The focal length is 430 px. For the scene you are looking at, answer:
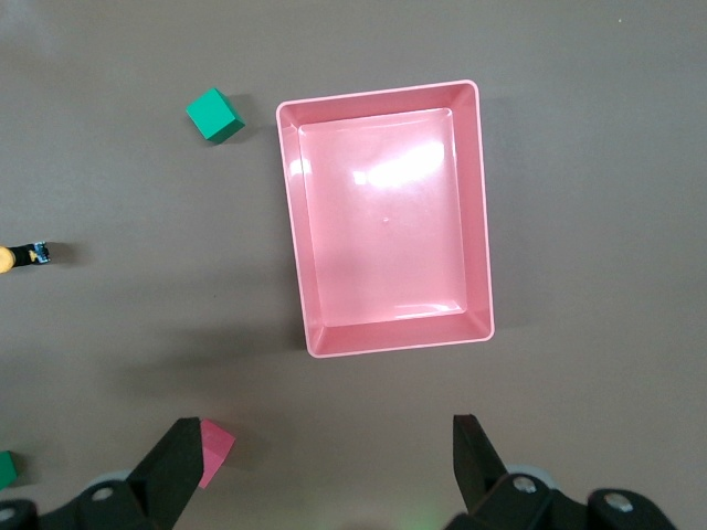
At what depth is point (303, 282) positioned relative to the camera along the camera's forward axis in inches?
22.03

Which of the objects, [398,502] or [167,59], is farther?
[398,502]

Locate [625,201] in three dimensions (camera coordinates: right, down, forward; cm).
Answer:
(38.7, -9.4, 60.9)

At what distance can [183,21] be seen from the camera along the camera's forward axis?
1.913ft

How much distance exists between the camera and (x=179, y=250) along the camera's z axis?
0.634m

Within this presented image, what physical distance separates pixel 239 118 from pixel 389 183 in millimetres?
223

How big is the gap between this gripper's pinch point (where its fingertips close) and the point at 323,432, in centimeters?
55.2

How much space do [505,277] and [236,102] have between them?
0.462 m

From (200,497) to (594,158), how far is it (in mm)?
806

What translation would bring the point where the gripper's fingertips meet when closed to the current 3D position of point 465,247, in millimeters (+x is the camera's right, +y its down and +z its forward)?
(167, -87, 447)

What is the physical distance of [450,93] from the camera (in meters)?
0.536

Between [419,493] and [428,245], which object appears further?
[419,493]

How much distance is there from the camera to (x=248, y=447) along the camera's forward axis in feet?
2.241

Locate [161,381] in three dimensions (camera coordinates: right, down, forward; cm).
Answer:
(-30.5, 18.0, 66.8)

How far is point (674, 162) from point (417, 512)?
660 millimetres

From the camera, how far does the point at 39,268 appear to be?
25.31 inches

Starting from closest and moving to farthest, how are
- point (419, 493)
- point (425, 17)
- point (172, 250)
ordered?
point (425, 17) < point (172, 250) < point (419, 493)

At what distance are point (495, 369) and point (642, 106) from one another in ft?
1.402

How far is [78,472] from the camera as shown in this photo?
0.695 meters

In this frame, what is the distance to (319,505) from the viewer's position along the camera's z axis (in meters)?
0.697

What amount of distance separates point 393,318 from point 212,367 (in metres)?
0.291

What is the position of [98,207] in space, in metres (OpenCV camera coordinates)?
(-0.380, -0.088, 0.627)

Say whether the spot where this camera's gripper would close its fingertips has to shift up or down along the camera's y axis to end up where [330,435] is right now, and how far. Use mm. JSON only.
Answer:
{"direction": "down", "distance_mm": 208}

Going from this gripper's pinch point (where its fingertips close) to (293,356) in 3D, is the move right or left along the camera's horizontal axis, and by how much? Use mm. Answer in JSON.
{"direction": "left", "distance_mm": 86}

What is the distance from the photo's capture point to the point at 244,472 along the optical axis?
2.265 feet

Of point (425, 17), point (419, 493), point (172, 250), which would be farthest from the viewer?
point (419, 493)

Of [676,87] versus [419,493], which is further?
[419,493]
